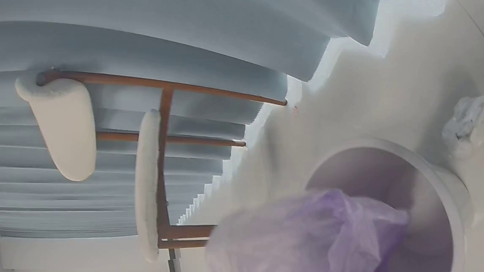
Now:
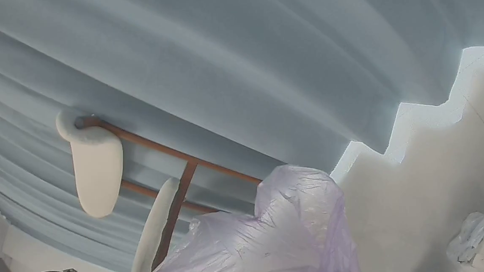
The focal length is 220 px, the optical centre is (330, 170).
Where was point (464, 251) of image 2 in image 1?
[463, 126]
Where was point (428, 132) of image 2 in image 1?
[413, 24]
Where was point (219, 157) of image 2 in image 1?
[196, 77]
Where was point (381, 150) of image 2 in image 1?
[365, 42]
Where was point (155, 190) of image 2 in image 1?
[134, 133]
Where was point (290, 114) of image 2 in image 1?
[267, 15]
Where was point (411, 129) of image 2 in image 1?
[395, 22]
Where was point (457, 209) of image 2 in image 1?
[446, 93]
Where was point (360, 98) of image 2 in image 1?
out of view
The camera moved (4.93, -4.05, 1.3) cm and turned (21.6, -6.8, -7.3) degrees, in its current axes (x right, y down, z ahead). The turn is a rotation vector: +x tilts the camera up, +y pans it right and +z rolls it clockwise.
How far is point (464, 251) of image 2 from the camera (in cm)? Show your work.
In image 1: (463, 126)
Lens distortion: too large to triangulate
Estimated depth ~ 26.4 cm
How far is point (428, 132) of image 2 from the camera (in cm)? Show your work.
In image 1: (413, 24)
Lens distortion: too large to triangulate
Estimated depth ~ 46.9 cm
